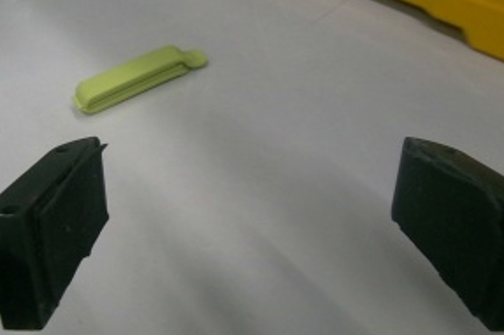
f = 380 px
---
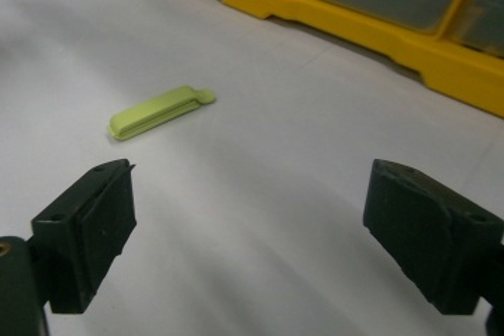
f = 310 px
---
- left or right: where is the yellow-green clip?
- Left
